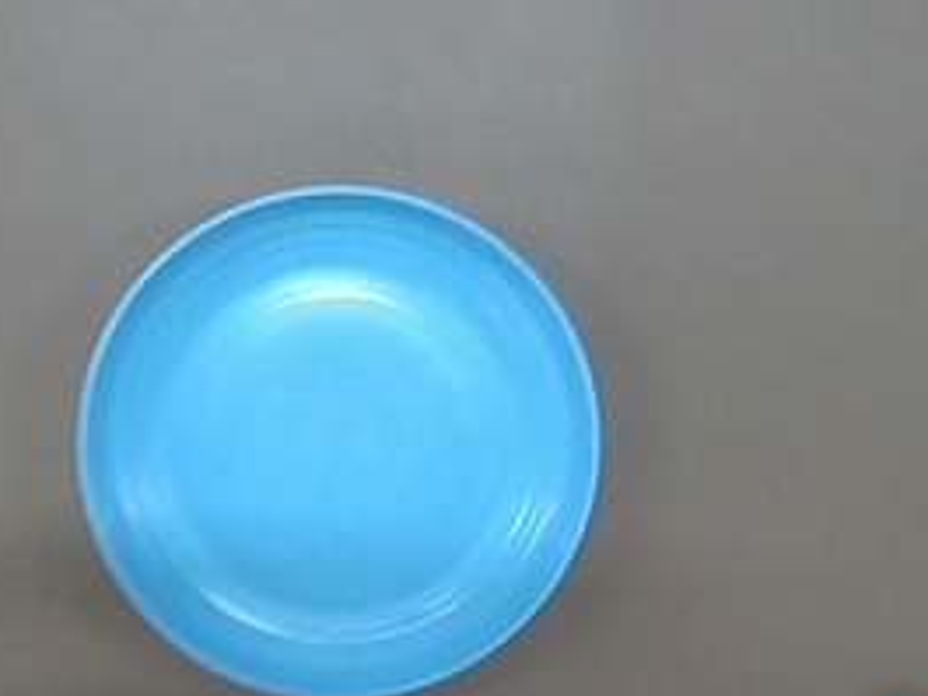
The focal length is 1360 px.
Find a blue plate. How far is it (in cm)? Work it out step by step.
Location: (337, 417)
Endpoints: (78, 442), (597, 442)
Size in the image = 597 - 78 = 519 px
Real size ≈ 19.7 cm
Distance = focal length × real size / size in the image = 1360 × 19.7 / 519 = 51.6 cm
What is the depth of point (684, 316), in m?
0.537
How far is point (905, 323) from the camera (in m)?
0.538
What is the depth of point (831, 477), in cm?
54.4
